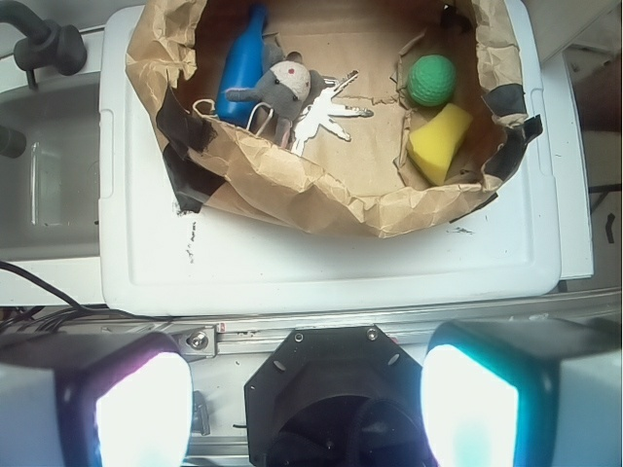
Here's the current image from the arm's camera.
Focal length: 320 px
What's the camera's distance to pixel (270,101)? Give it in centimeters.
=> Around 22.9 centimeters.
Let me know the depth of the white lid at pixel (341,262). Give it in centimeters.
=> About 27.8 centimeters.
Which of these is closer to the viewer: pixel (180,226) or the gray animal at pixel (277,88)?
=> That's the gray animal at pixel (277,88).
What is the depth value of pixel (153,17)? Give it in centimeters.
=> Around 18.4 centimeters.
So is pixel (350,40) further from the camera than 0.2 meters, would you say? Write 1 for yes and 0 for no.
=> 1
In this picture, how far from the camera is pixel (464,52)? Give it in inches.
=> Roughly 10.2 inches.
